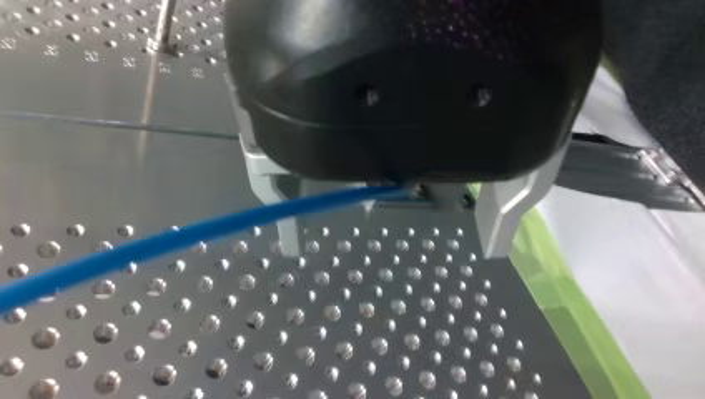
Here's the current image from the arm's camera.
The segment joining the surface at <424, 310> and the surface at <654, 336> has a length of 19.3 cm.
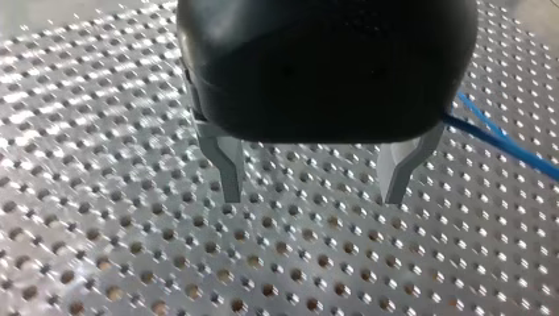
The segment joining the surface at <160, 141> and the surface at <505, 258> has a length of 25.2 cm.
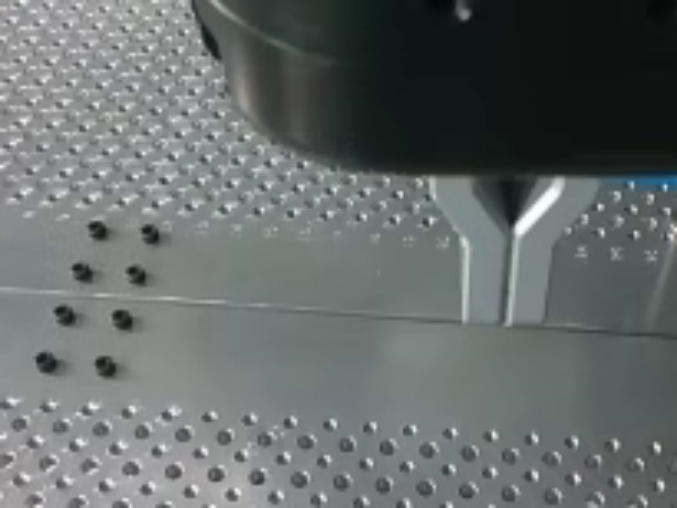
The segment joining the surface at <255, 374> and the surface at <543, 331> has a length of 15.3 cm.
